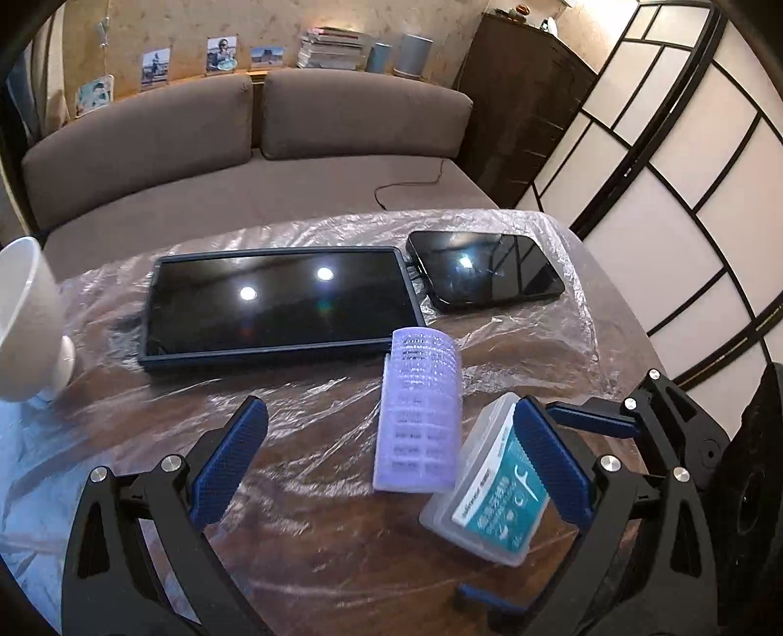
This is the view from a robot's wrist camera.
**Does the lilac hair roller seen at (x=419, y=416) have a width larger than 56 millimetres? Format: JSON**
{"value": false}

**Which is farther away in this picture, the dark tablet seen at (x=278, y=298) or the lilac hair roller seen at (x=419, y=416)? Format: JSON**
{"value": "dark tablet"}

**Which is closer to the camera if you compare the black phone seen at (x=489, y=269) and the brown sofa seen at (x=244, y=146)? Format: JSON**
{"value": "black phone"}

